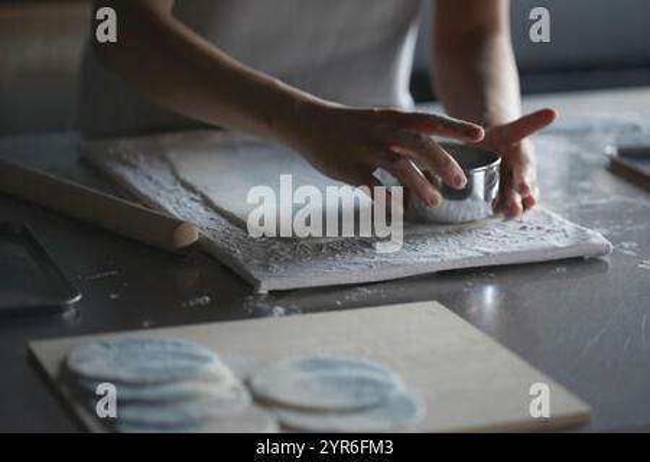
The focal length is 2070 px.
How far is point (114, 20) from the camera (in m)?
1.76
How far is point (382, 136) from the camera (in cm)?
157.6
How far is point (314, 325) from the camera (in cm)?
139.8
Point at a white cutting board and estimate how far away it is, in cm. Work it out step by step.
Location: (382, 337)
Opposite edges: (31, 345), (585, 406)
Apparent size = sqrt((585 - 31)^2 + (406 - 345)^2) = 557 px
Real size: about 36.3 cm
Distance = focal length * real size / apparent size = 2070 * 36.3 / 557 = 134.9 cm
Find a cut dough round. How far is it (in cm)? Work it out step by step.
Location: (217, 425)
Opposite edges: (119, 430), (276, 420)
Apparent size = sqrt((276 - 119)^2 + (430 - 420)^2) = 157 px
Real size: about 9.5 cm
Distance = focal length * real size / apparent size = 2070 * 9.5 / 157 = 125.3 cm
